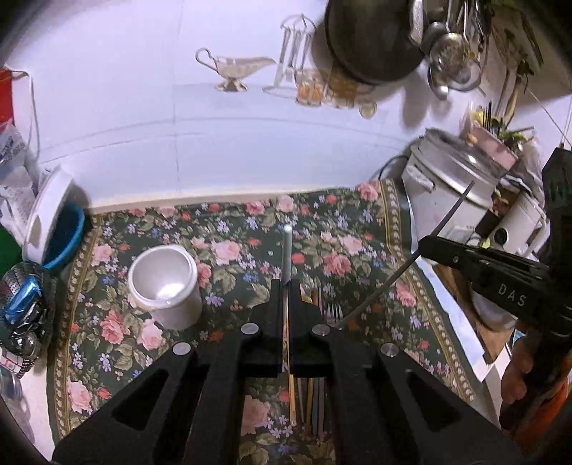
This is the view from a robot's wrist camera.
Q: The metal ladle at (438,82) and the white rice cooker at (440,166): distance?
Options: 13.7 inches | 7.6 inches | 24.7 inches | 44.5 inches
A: 7.6 inches
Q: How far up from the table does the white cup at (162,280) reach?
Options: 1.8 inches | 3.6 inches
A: 3.6 inches
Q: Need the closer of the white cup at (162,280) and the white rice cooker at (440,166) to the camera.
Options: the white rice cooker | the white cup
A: the white cup
